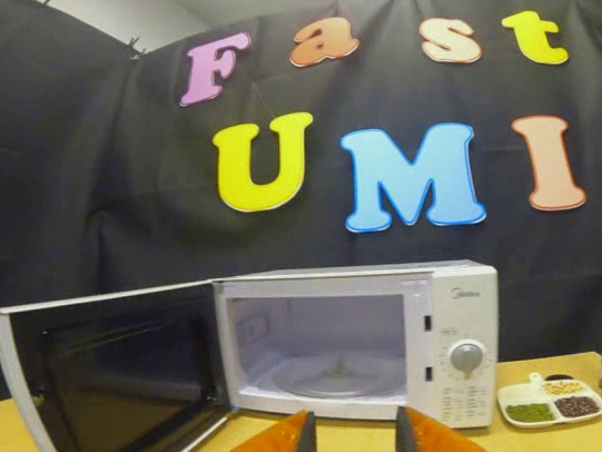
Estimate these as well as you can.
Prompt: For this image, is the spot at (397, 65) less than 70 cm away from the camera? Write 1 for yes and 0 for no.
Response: 0

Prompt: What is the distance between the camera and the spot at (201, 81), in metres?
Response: approximately 1.208 m

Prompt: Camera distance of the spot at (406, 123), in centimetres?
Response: approximately 93.0 cm

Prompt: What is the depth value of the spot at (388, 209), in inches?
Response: approximately 35.4 in

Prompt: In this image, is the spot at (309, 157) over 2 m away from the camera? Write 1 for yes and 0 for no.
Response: 0

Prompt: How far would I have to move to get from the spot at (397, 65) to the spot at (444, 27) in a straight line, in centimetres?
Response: approximately 25.5 cm

